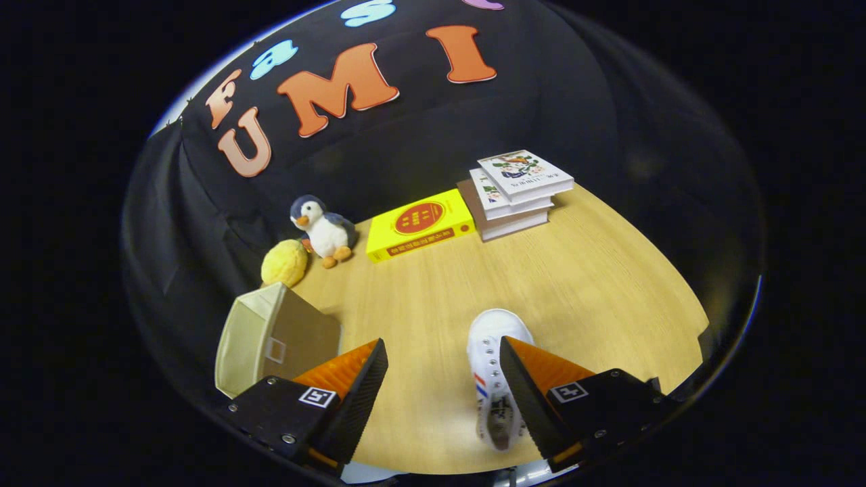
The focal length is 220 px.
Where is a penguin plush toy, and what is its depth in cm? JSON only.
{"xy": [332, 234], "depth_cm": 54.1}
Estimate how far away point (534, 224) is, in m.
0.444
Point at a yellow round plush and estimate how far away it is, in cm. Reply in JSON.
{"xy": [284, 264], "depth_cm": 51.6}
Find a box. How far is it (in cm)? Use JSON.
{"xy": [281, 335], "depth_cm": 23.5}
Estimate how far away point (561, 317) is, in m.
0.273
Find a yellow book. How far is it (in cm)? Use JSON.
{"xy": [428, 222], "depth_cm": 50.7}
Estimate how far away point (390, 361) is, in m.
0.301
